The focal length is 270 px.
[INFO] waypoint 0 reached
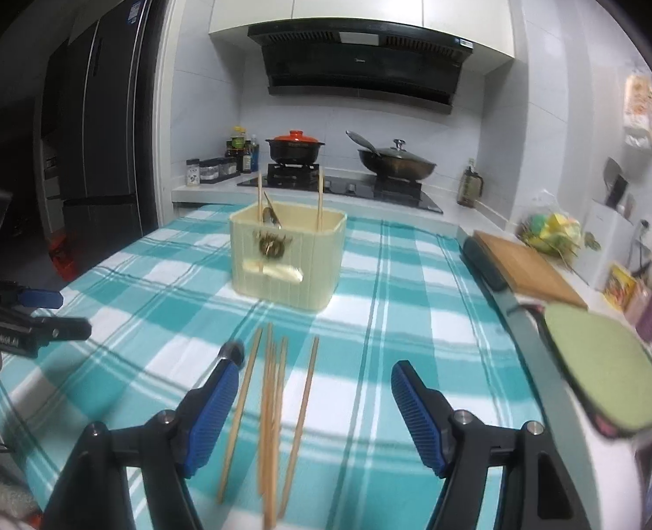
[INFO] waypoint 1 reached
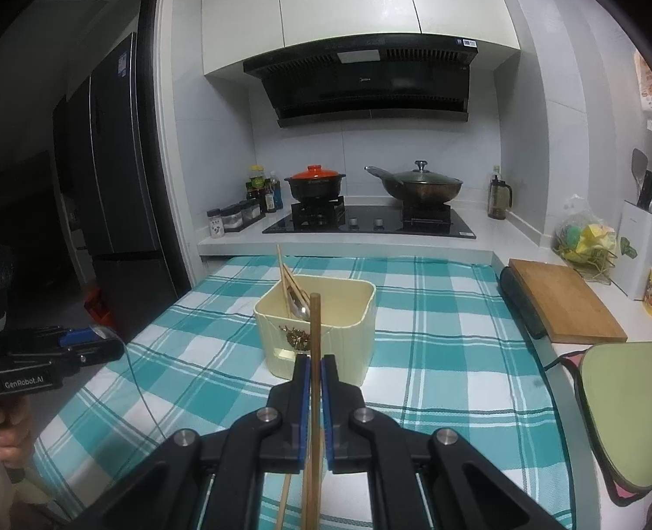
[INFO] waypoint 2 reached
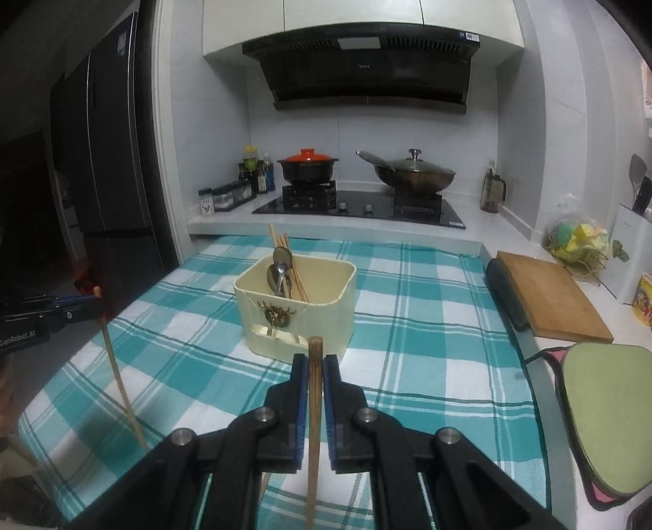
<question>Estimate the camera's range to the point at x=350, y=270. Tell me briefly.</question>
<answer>Roughly 0.415 m from the viewpoint.</answer>
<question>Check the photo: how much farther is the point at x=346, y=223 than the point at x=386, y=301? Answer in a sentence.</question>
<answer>Depth difference is 0.287 m.</answer>
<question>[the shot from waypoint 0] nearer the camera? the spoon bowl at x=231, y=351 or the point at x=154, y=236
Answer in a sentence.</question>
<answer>Pretty sure it's the spoon bowl at x=231, y=351.</answer>
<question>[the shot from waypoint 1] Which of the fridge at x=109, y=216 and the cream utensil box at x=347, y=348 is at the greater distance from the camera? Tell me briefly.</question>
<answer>the fridge</answer>
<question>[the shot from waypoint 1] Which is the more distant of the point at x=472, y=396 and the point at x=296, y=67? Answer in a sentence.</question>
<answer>That would be the point at x=296, y=67.</answer>
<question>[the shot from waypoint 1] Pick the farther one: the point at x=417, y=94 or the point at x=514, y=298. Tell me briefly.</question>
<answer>The point at x=417, y=94, by depth.</answer>
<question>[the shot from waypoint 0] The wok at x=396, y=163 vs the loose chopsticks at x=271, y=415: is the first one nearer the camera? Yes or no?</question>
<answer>no</answer>
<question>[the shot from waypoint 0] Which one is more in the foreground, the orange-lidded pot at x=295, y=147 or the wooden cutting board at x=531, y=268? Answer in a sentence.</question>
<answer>It looks like the wooden cutting board is nearer.</answer>
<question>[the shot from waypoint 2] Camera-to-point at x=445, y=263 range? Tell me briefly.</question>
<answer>0.678 m.</answer>
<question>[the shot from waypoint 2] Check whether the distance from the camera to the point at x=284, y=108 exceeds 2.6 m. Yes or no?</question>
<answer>no</answer>
